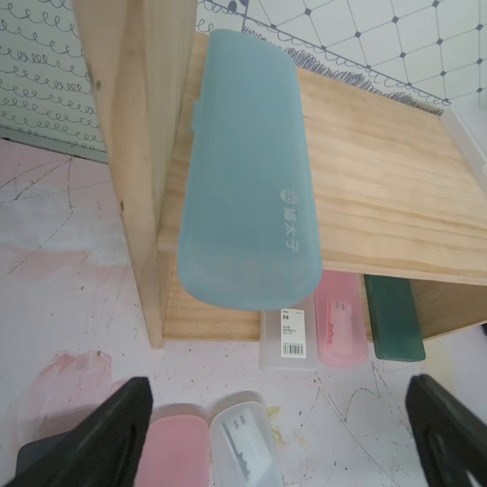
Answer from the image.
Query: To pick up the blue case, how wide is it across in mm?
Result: 72
